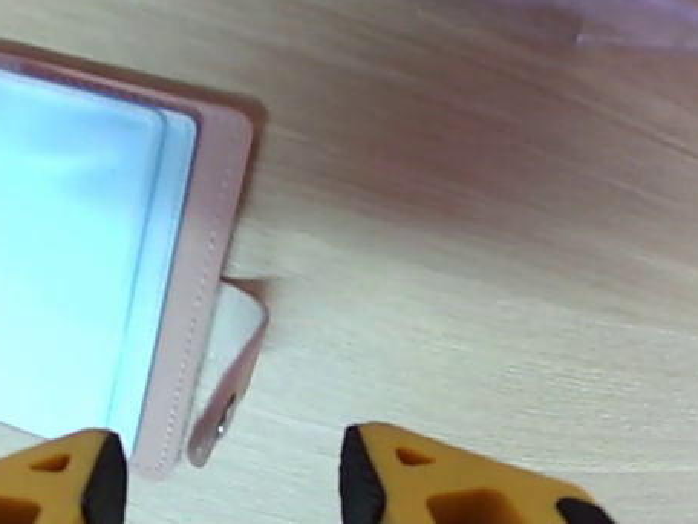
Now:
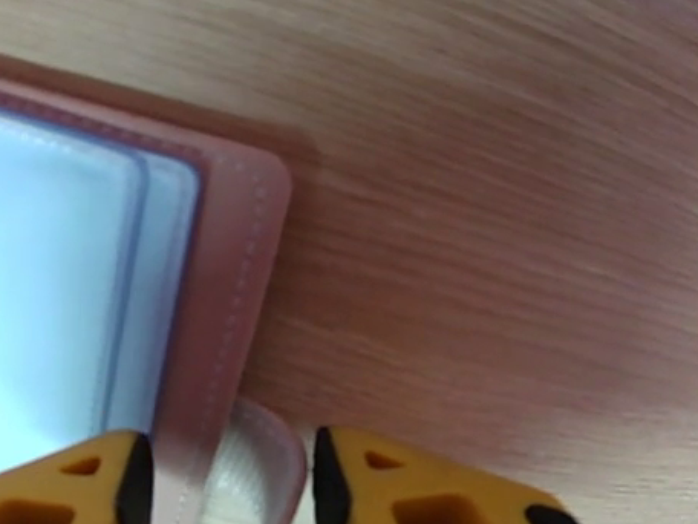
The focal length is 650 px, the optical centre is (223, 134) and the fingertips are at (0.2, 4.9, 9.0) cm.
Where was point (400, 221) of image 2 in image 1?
[322, 155]
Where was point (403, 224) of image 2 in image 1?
[324, 157]
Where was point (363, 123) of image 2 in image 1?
[296, 93]
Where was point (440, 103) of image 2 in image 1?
[344, 81]
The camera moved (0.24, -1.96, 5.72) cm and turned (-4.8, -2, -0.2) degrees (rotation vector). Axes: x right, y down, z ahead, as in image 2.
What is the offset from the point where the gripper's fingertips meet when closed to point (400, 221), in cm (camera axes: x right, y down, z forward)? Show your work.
In image 1: (322, 155)
Lens distortion: small
With the camera's turn undone = (322, 155) rotated by (4.8, 2, 0.2) degrees = (345, 101)
Parallax in y = 101 - 221 = -120 px
Pixels from centre = 101 - 134 = -33 px
Depth = (focal length * move down - pixels from centre * move ahead) / parallax = (650 * (-1.96) - (-33) * 5.72) / (-120) = (-1274 - (-188.76)) / (-120) = -1085.24 / (-120) = 9.0 cm
Right of the camera = (x - centre x) * depth / focal length = (400 - 223) * 9.0 / 650 = 2.5 cm
Down from the camera = (y - centre y) * depth / focal length = (221 - 134) * 9.0 / 650 = 1.2 cm
Offset = (right, down, depth) - fingertips = (2.5, 1.2, 9.0) - (0.2, 4.9, 9.0) = (2.3, -3.7, 0.0) cm
Between the fingers? no
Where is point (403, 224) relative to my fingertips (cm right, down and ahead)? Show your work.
In image 1: (324, 157)
Lens distortion: small
With the camera's turn undone = (324, 157) rotated by (4.8, 2, 0.2) degrees = (347, 103)
Parallax in y = 103 - 224 = -121 px
Pixels from centre = 103 - 134 = -31 px
Depth = (focal length * move down - pixels from centre * move ahead) / parallax = (650 * (-1.96) - (-31) * 5.72) / (-121) = (-1274 - (-177.32)) / (-121) = -1096.68 / (-121) = 9.1 cm
Right of the camera = (x - centre x) * depth / focal length = (403 - 223) * 9.1 / 650 = 2.5 cm
Down from the camera = (y - centre y) * depth / focal length = (224 - 134) * 9.1 / 650 = 1.3 cm
Offset = (right, down, depth) - fingertips = (2.5, 1.3, 9.1) - (0.2, 4.9, 9.0) = (2.3, -3.6, 0.1) cm
Between the fingers? no
